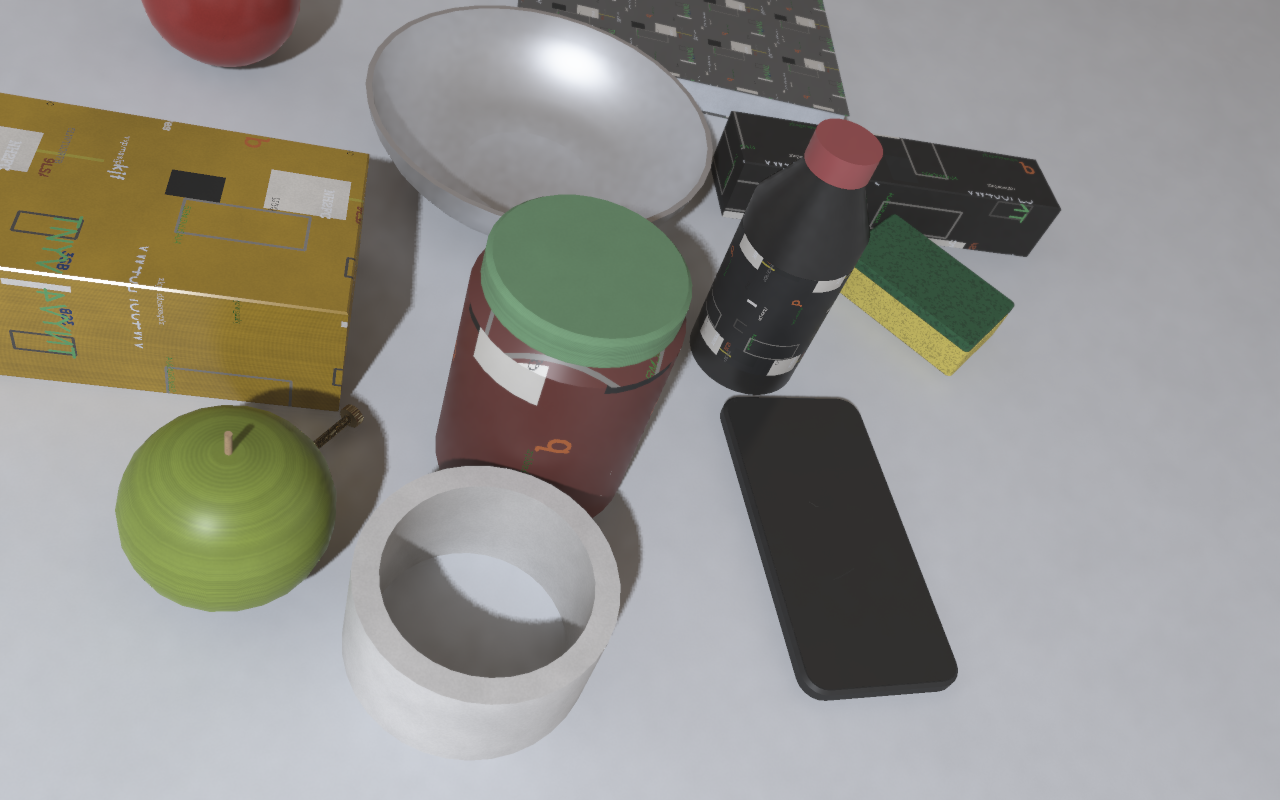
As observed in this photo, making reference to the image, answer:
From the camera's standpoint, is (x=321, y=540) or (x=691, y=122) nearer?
(x=321, y=540)

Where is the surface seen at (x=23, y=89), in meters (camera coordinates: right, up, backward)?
(-0.302, 0.152, -0.541)

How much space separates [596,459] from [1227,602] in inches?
13.26

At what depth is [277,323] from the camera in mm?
426

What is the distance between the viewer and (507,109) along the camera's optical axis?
0.622 m

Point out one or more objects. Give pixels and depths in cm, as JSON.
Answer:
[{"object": "bolt", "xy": [346, 419], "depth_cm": 46.2}]

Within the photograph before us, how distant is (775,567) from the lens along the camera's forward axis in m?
0.471

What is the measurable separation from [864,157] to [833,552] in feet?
0.557

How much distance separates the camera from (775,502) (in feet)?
1.620

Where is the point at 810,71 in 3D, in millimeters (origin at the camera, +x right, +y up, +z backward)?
(109, 211, -708)

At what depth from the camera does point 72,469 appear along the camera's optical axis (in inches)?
16.61

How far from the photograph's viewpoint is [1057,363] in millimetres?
623

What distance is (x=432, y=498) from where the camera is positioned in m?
0.402

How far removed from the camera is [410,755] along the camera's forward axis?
0.388 meters

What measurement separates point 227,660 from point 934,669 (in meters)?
0.279

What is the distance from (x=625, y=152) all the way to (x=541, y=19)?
8.8 cm

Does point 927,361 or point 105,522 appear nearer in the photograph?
point 105,522

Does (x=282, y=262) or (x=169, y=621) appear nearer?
(x=169, y=621)
